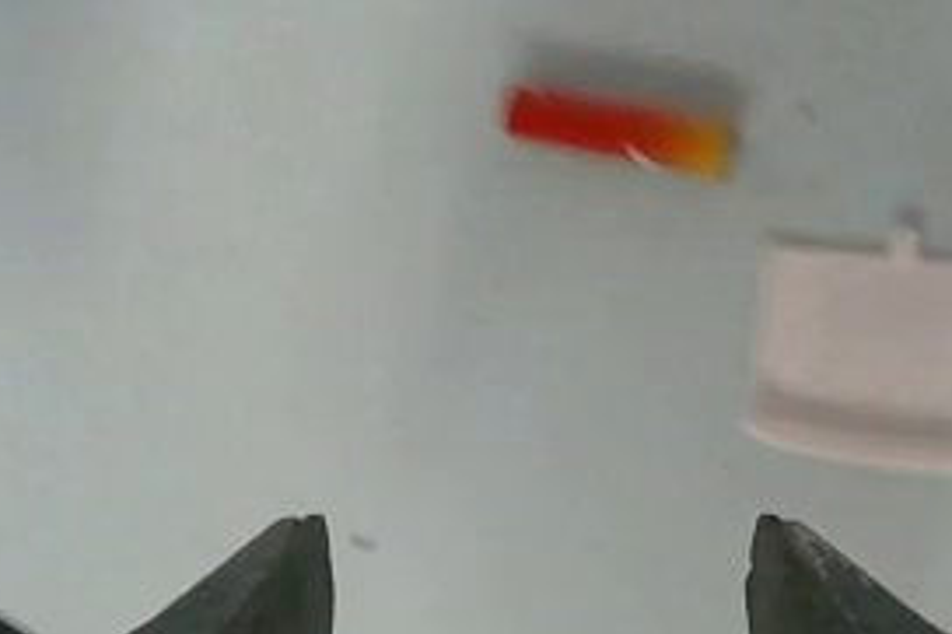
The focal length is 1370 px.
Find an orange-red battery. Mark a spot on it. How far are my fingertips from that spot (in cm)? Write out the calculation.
Where the fingertips would meet: pixel (536, 550), depth ~ 14.9 cm
Orange-red battery: pixel (691, 141), depth ~ 24.0 cm
Ahead = object depth - fingertip depth = 24.0 - 14.9 = 9.1 cm
Right of the fingertips ~ 2.6 cm
Down from the fingertips ~ -6.1 cm
Total distance = sqrt(ahead**2 + right**2 + down**2) = sqrt(9.1**2 + 2.6**2 + (-6.1)**2) = 11.3 cm
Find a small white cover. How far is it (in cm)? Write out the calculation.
Position in the image: (901, 359)
Opposite edges: (886, 467), (911, 234)
Size in pixels = sqrt((911 - 886)**2 + (467 - 234)**2) = 234 px
Real size ~ 4.1 cm
Depth = focal length * real size / size in pixels = 1370 * 4.1 / 234 = 24.0 cm
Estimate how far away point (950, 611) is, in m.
0.244
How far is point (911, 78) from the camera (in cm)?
23.2
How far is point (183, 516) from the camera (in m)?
0.305
